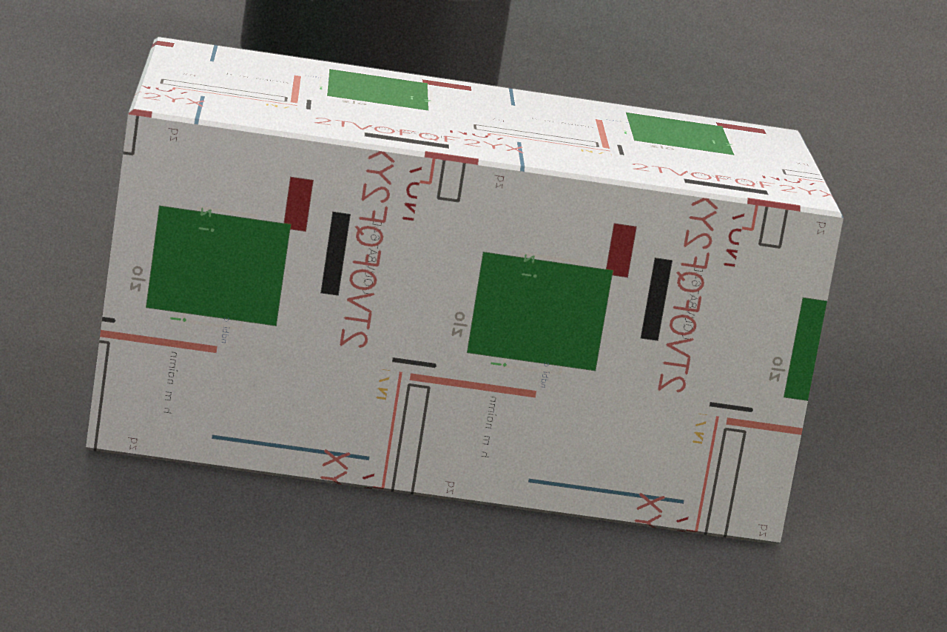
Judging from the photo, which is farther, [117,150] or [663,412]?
[117,150]

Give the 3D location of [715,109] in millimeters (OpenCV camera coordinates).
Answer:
(71, -60, 937)

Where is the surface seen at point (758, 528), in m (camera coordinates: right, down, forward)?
(0.052, 0.039, 0.583)

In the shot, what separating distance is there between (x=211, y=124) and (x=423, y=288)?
0.156 feet

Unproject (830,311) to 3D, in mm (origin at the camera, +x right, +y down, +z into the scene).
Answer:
(83, -1, 744)

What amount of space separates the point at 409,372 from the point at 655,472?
0.159 feet

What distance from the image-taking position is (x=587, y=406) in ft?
1.889

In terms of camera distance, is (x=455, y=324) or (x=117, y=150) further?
(x=117, y=150)

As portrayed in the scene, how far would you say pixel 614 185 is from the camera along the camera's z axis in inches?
22.20

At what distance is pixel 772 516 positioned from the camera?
58.3 cm

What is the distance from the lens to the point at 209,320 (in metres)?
0.569

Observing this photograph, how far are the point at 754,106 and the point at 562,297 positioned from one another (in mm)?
390

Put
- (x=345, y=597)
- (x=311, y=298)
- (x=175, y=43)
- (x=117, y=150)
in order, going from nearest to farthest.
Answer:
(x=345, y=597), (x=311, y=298), (x=175, y=43), (x=117, y=150)

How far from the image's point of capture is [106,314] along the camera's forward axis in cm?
56.9

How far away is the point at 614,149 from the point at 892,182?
1.012 feet

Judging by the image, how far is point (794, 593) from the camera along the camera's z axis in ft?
1.846

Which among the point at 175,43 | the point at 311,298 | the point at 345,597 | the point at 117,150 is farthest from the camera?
the point at 117,150

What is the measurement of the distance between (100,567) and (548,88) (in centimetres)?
42.8

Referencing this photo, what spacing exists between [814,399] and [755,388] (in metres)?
0.103

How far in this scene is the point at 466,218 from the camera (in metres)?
0.565

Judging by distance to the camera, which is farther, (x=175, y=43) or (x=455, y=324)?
(x=175, y=43)

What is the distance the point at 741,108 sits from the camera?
3.098ft

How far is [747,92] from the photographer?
967 mm
